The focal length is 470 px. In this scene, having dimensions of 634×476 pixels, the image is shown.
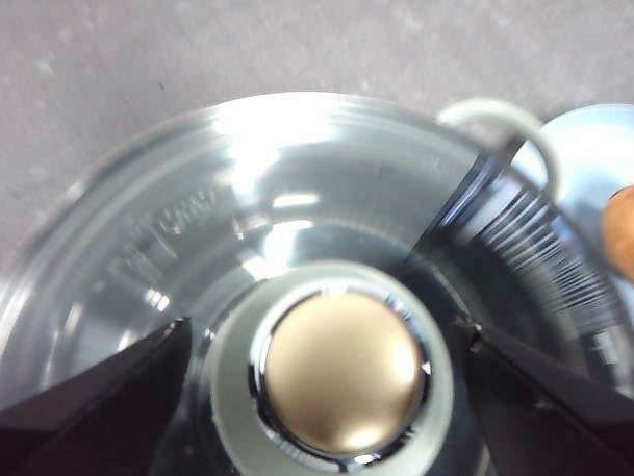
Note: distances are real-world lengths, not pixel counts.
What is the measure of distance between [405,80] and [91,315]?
0.29m

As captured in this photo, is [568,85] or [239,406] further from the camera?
[568,85]

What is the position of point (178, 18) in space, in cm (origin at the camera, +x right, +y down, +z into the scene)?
(-11.1, -17.7, 38.3)

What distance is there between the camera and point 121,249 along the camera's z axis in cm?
19.0

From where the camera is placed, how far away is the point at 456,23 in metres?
0.40

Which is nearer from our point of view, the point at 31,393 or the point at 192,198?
the point at 31,393

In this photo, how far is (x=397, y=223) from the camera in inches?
8.88

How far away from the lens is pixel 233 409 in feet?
0.32

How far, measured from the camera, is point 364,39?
0.39 m

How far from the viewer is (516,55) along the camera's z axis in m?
0.39

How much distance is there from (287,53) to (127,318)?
0.858 ft

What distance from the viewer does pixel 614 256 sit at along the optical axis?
1.027ft

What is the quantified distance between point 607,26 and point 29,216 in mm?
482

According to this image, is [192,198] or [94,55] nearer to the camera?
[192,198]

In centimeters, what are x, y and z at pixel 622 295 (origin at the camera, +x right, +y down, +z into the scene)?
(12.4, 2.3, 19.1)

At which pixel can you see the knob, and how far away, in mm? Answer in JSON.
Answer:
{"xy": [341, 370], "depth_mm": 113}

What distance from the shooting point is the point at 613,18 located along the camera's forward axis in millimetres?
406

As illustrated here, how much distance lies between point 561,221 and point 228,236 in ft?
0.47
